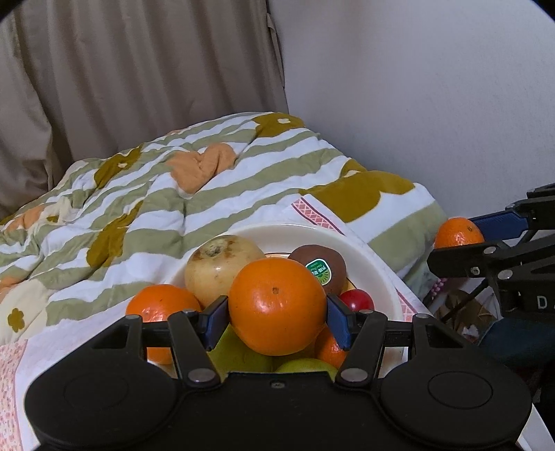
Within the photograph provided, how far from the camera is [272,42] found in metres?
0.915

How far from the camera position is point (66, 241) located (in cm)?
57.0

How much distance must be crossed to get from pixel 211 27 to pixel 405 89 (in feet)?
2.998

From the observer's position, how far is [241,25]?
886mm

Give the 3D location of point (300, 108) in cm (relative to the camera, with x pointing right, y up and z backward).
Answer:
(10.4, 61.3, -108.0)

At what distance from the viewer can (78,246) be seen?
559 mm

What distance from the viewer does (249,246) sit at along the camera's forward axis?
0.201 meters

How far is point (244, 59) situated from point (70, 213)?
1030 mm

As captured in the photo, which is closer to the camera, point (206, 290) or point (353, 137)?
point (206, 290)

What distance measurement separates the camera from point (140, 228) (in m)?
0.527

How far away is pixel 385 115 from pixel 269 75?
67.8 cm

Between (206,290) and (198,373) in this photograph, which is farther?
(206,290)

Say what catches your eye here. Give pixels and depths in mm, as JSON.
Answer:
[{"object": "large orange", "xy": [277, 305], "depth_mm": 126}, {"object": "green sticker", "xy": [319, 263], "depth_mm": 198}, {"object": "small red fruit", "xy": [357, 300], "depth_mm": 189}, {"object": "cream bowl", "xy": [367, 256], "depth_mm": 215}, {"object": "pale round fruit", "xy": [222, 267], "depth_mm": 184}]

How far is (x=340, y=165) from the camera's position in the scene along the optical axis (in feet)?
2.109

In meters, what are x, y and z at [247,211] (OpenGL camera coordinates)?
(-0.069, 0.069, -0.593)

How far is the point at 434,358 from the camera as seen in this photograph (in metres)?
0.062

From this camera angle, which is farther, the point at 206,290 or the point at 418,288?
the point at 418,288

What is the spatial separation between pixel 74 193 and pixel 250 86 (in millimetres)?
969
